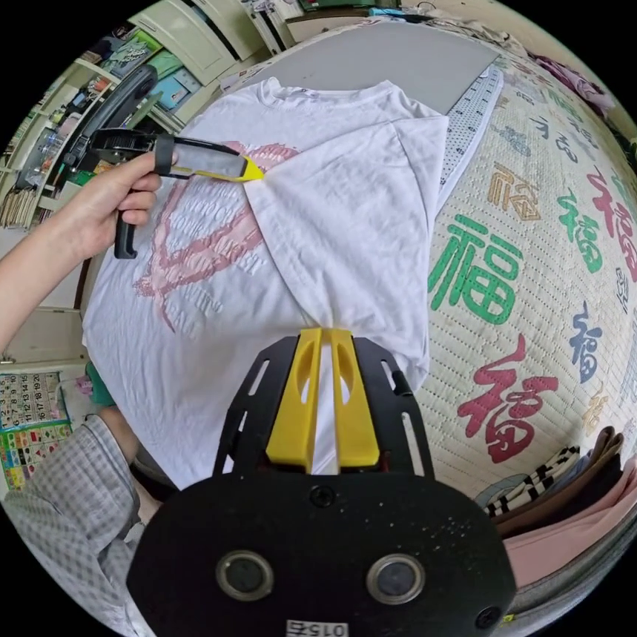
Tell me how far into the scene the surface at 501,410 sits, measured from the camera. The distance from the camera to the surface at 501,410 is 17.6 cm.
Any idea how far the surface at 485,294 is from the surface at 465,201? The distance separating the surface at 485,294 and the surface at 465,201 is roughly 12.8 cm.
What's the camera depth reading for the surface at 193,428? The distance between the lens and the surface at 193,428 is 26.7 cm.
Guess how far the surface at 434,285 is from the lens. In this image, the depth of the surface at 434,285 is roughly 21.7 cm.
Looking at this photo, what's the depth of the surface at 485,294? The estimated depth of the surface at 485,294 from the camera is 19.7 cm.
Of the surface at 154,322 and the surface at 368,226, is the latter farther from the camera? no
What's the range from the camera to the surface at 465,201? The surface at 465,201 sits 21.1 cm from the camera.
